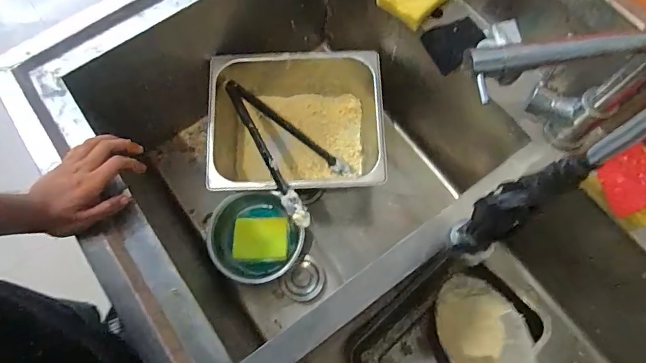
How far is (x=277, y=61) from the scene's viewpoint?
82.8 centimetres

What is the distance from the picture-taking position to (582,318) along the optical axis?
80.8 centimetres

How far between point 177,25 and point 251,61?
0.158 m

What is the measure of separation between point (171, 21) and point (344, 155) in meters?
0.431

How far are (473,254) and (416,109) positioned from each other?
1.627ft

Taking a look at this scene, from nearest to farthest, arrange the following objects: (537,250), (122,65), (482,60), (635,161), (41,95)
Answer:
(482,60), (635,161), (41,95), (122,65), (537,250)

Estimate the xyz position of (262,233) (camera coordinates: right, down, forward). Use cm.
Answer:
(-12.1, 10.5, 83.5)

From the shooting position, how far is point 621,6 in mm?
509

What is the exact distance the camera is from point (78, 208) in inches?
20.59

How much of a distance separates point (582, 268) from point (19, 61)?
1027mm

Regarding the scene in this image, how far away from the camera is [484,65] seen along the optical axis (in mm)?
384

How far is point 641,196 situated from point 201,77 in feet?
2.527

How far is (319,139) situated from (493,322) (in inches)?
19.87

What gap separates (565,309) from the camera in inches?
32.35

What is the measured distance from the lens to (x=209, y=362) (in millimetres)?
493

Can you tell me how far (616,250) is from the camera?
0.745m

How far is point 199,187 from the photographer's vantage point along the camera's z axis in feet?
3.007

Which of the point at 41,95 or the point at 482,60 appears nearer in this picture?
the point at 482,60

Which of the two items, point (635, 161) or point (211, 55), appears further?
point (211, 55)

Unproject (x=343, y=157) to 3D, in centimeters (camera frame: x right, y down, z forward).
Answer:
(4.6, -5.2, 91.9)

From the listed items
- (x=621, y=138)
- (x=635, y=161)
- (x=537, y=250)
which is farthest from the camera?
(x=537, y=250)

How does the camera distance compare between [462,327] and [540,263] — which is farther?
[540,263]

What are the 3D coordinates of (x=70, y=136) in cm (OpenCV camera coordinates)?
(-36.4, -6.4, 60.2)
